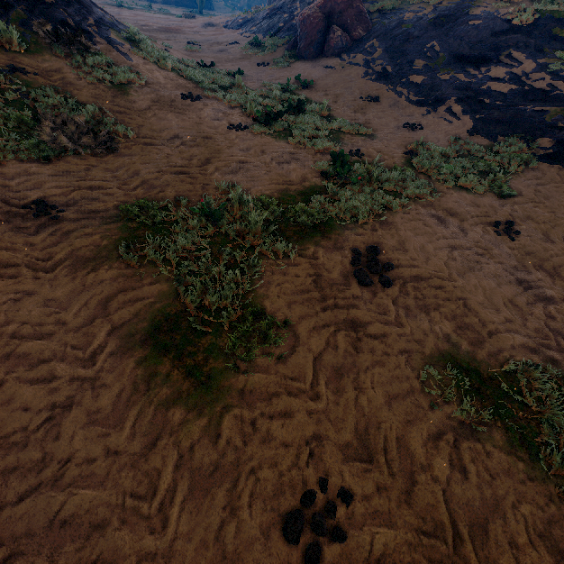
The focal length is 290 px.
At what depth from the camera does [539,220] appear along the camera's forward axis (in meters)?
5.68

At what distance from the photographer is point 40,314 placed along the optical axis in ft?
9.09

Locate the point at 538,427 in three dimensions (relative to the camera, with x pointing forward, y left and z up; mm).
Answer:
(2633, -2358, -1340)

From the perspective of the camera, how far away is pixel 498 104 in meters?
9.11

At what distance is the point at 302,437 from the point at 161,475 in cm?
104

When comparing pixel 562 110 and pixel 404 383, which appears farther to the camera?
pixel 562 110

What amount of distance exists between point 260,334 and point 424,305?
2.15m

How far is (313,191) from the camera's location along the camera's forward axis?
5491 mm

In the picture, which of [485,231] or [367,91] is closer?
[485,231]

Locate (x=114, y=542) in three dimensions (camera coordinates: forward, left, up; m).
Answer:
(1.72, 0.99, -1.55)

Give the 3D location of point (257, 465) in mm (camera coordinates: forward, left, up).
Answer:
(2120, 182, -1351)

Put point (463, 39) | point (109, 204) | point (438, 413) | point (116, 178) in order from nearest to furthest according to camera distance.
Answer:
point (438, 413)
point (109, 204)
point (116, 178)
point (463, 39)

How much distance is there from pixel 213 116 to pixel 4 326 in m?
7.11

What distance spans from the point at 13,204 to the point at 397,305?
516 cm

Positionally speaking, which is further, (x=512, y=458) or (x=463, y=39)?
(x=463, y=39)

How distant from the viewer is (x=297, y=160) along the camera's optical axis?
650 cm

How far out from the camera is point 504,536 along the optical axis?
201 cm

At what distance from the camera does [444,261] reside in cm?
437

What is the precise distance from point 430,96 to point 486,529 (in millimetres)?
12699

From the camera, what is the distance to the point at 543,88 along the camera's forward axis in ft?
29.1

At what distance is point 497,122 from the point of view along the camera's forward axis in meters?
8.72

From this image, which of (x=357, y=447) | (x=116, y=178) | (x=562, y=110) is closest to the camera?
(x=357, y=447)

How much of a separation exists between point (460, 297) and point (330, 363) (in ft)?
7.32
